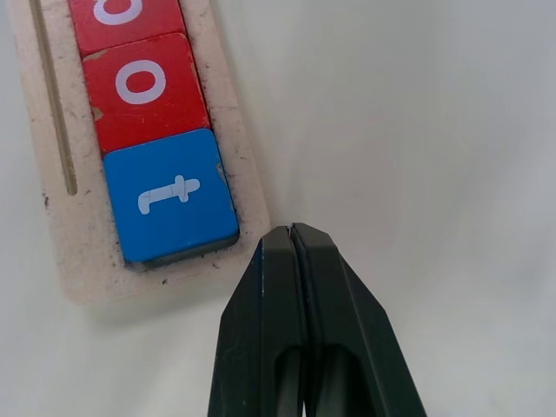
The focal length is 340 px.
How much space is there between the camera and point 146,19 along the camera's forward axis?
10.4 cm

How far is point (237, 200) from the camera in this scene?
10.0 centimetres

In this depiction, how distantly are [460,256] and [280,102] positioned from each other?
79mm

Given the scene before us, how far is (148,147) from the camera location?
9.8 cm

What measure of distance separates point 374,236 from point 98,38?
0.347 ft

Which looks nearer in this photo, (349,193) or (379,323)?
(379,323)

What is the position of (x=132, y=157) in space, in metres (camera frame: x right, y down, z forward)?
(-0.040, -0.014, 0.098)

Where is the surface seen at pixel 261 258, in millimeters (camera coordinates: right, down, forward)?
(-2, 11, 74)

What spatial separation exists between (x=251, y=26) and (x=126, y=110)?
2.16 inches

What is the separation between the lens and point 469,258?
0.112 meters

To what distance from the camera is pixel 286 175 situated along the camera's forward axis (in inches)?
4.45

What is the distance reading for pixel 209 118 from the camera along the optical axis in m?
0.103

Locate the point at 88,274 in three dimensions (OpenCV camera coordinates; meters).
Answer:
(-0.051, 0.018, 0.094)

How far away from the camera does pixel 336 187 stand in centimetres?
11.3

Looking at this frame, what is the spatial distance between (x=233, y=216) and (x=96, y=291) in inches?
1.69

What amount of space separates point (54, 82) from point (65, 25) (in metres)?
0.019

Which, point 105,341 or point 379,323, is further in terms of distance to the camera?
point 105,341

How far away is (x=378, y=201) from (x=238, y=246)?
49mm

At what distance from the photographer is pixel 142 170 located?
0.097 m

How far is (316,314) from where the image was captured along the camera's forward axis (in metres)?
0.061
